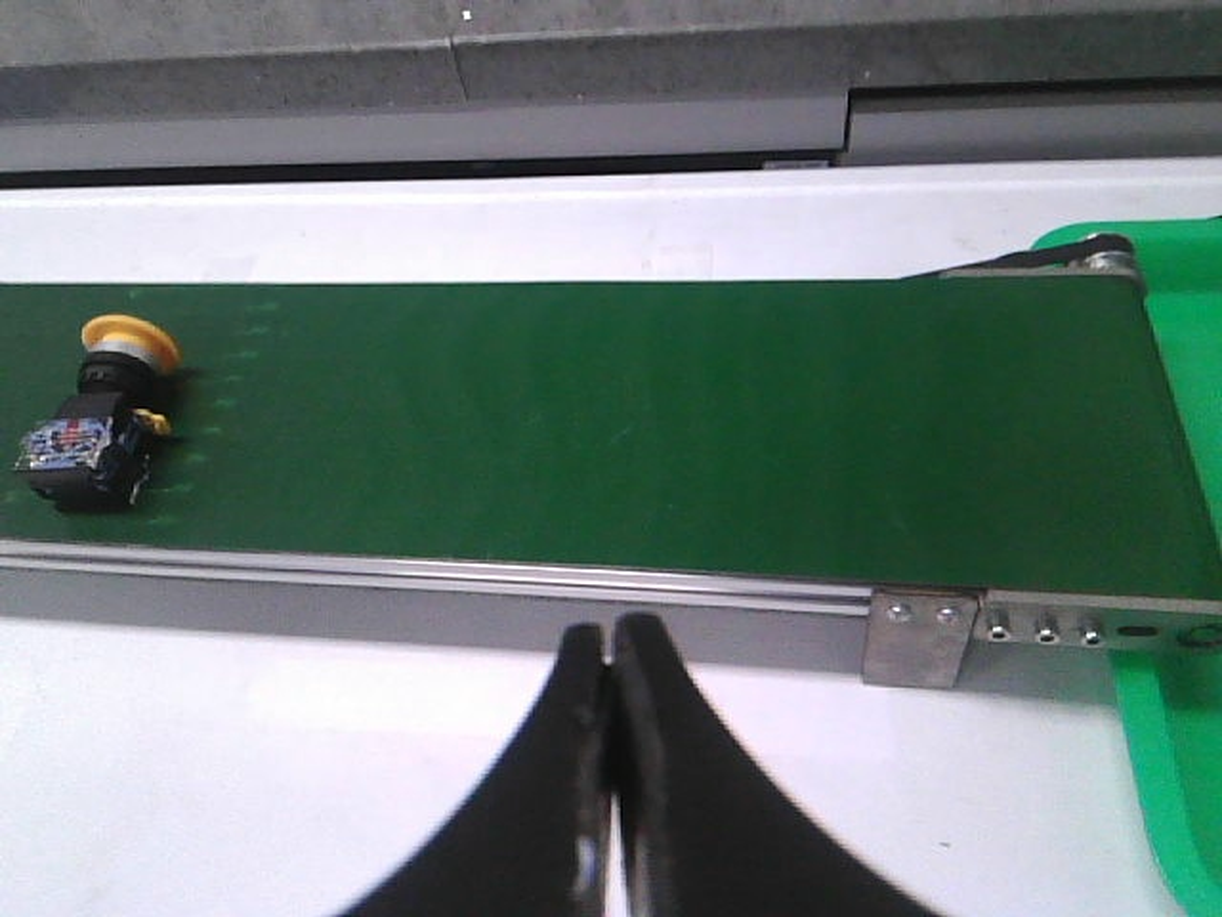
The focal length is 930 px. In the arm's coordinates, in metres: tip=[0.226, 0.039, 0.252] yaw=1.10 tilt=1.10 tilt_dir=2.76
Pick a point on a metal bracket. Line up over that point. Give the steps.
Metal bracket: at (919, 631)
Where the gripper would land: below the picture
Offset right in the picture ≈ 0.069 m
Offset up in the picture ≈ 0.105 m
Picture right, in the arm's axes = (cos(yaw), sin(yaw)) = (cos(1.10), sin(1.10)) = (0.454, 0.891)
Picture up, in the arm's axes = (-sin(yaw), cos(yaw)) = (-0.891, 0.454)
Move = offset right × picture right + offset up × picture up = 0.069 × (0.454, 0.891) + 0.105 × (-0.891, 0.454) = (-0.062, 0.109) m
Goal = tip + move = (0.226, 0.039) + (-0.062, 0.109) = (0.164, 0.148) m
Length of the move = √((-0.062)² + 0.109²) = 0.125 m
Lined up before the move (within 0.02 m)? 0.125 ≥ 0.02, so no
